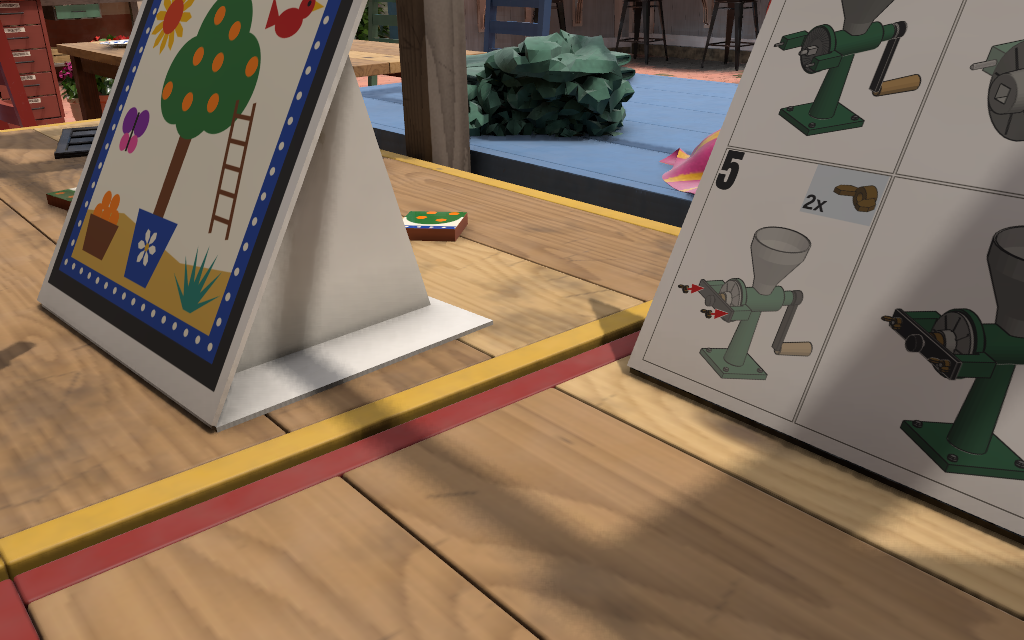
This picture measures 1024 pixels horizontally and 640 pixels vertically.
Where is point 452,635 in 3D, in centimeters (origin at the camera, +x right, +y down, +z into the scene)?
(-2.2, 11.5, 31.7)

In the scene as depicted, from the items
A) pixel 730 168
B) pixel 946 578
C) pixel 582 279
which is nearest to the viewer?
pixel 946 578

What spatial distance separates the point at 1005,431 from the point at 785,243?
14.2 centimetres

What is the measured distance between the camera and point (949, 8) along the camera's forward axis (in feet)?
1.409

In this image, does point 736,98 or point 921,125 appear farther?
point 736,98

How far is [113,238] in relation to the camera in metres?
0.578

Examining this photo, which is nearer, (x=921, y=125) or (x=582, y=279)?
(x=921, y=125)

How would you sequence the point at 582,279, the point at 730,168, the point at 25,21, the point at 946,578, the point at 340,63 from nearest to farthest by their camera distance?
the point at 946,578 < the point at 340,63 < the point at 730,168 < the point at 582,279 < the point at 25,21

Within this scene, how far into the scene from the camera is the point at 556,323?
587 mm

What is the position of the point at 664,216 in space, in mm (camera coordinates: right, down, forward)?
(159, -108, 908)

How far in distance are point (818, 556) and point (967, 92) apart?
0.231m

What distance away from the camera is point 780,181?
471 millimetres

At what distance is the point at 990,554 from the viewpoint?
0.353m

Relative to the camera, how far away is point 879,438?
40.3 cm

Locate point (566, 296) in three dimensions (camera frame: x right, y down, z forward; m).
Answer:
(0.040, -0.017, 0.634)

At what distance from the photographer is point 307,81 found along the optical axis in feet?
1.542

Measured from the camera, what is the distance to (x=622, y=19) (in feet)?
30.323

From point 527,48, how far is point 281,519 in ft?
2.880

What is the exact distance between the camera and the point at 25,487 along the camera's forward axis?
41.5cm

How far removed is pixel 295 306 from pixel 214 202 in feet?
0.257

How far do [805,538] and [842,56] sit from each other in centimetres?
25.7

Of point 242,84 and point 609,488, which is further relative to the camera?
point 242,84

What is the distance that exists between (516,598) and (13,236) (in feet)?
2.262
